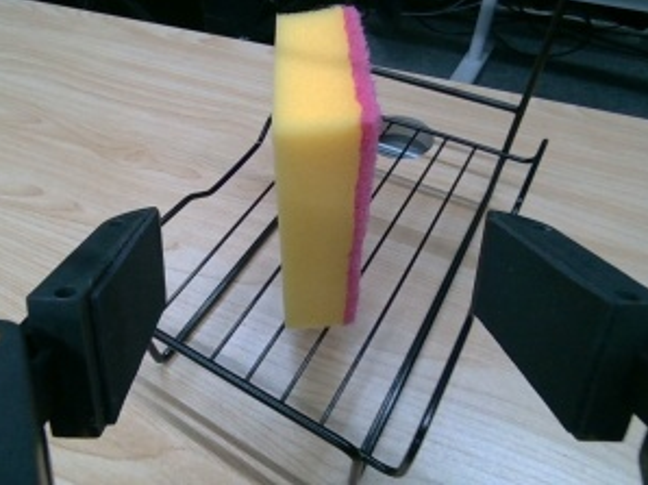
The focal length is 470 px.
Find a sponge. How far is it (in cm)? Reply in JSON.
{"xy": [325, 107], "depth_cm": 13.1}
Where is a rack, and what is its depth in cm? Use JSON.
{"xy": [351, 379], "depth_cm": 22.6}
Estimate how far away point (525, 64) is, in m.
1.53
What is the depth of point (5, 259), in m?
0.29
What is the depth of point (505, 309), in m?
0.09
